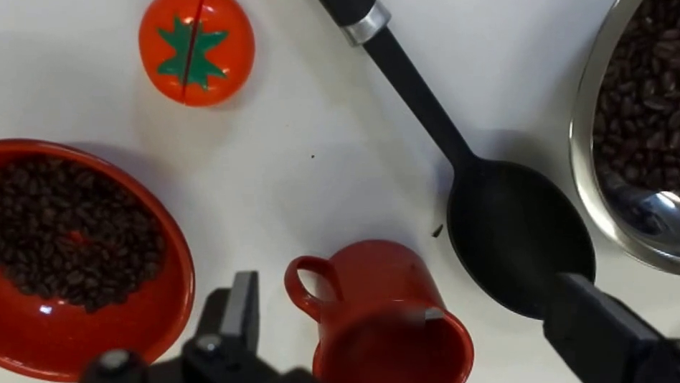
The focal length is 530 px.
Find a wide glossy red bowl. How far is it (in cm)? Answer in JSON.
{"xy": [1, 316], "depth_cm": 34.7}
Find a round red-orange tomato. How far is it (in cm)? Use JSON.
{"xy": [197, 45], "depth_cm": 25.1}
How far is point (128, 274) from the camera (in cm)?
35.0
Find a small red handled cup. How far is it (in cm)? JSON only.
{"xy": [384, 281], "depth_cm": 30.3}
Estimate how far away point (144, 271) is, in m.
0.346
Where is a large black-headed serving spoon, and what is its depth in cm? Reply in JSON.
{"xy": [516, 231], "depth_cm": 31.7}
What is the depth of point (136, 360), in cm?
10.7
